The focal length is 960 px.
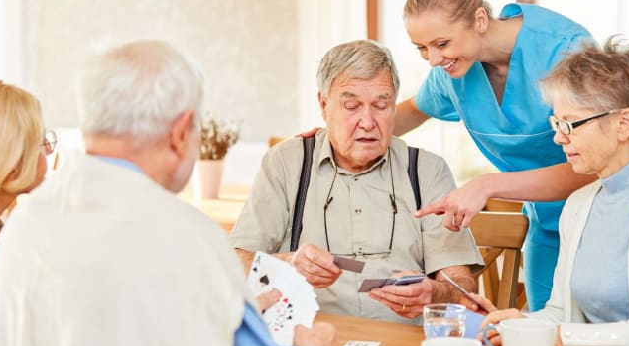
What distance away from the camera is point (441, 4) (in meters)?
2.53

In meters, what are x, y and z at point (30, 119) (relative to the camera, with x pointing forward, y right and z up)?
(2.10, -0.62, 0.12)

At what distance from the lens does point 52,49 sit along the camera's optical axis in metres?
6.00

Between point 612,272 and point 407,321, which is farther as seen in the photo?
point 407,321

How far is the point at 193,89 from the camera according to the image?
4.93 ft

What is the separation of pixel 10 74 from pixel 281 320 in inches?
178

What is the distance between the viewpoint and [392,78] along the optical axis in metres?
2.58

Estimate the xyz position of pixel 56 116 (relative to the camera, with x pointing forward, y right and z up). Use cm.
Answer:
(599, -161, 35)

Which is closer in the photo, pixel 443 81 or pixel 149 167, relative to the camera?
pixel 149 167

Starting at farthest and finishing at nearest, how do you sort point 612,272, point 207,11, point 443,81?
1. point 207,11
2. point 443,81
3. point 612,272

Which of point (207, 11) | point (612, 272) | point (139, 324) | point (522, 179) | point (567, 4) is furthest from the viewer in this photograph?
point (207, 11)

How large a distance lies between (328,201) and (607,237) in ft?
2.66

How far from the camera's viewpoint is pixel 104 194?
1440 millimetres

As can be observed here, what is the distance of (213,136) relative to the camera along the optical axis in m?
4.59

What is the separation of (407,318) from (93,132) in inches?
46.2

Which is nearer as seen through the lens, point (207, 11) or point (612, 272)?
point (612, 272)

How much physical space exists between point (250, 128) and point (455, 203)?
3.46 meters

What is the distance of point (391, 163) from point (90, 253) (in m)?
1.38

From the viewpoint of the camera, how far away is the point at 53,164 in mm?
3649

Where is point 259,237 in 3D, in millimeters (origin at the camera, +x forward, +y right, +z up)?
(2565, -147, -172)

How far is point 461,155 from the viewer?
5.17 metres

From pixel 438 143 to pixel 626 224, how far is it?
3123mm

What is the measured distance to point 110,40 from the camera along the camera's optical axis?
154 centimetres
